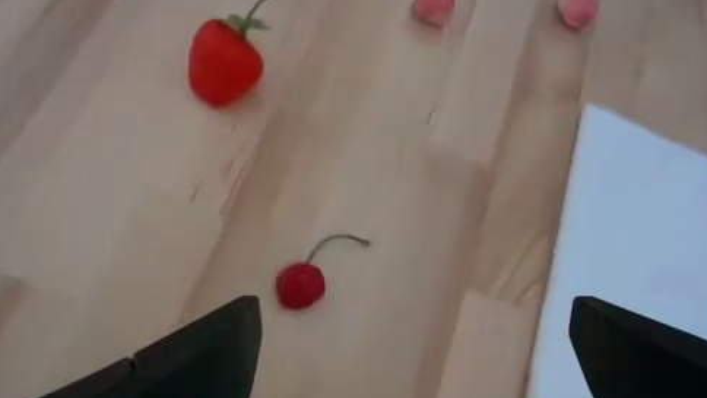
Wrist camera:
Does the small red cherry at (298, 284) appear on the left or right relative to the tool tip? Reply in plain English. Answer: To grasp the small red cherry at (298, 284), the jaws have to slide left.
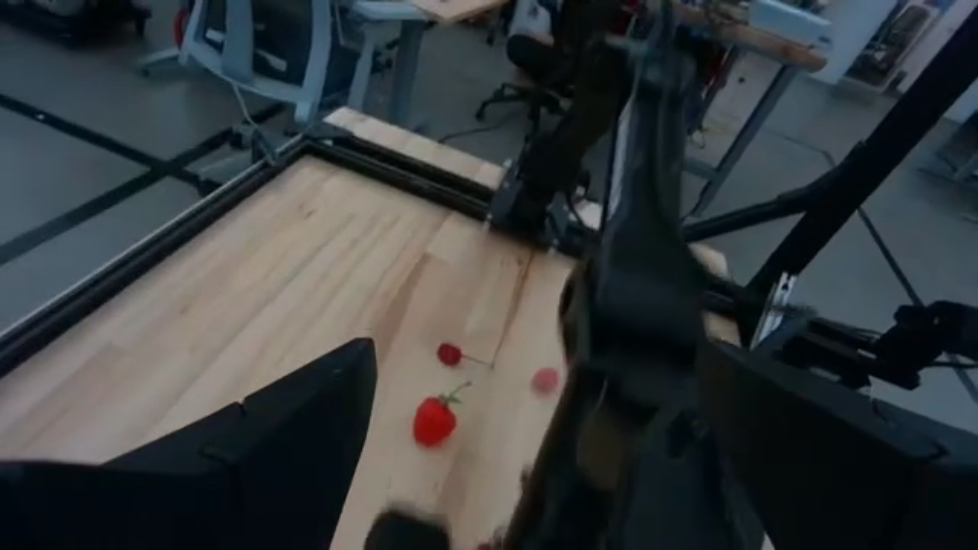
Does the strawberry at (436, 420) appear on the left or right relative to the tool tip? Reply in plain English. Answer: To grasp the strawberry at (436, 420), the jaws have to slide left.
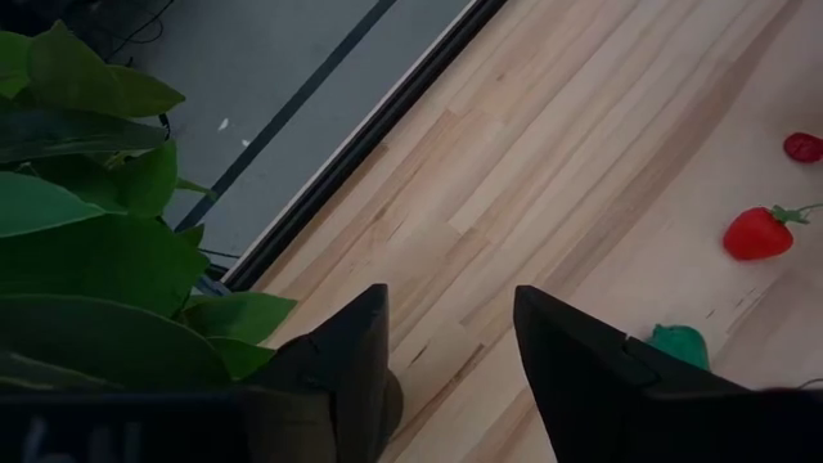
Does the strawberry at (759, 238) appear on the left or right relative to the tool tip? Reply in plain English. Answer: To grasp the strawberry at (759, 238), the jaws have to slide right.
